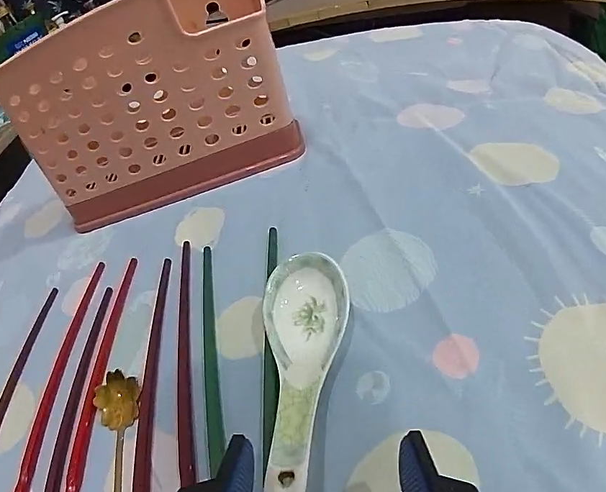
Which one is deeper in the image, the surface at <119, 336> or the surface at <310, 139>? the surface at <310, 139>
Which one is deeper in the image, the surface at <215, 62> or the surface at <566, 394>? the surface at <215, 62>
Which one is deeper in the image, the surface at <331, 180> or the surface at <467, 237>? the surface at <331, 180>
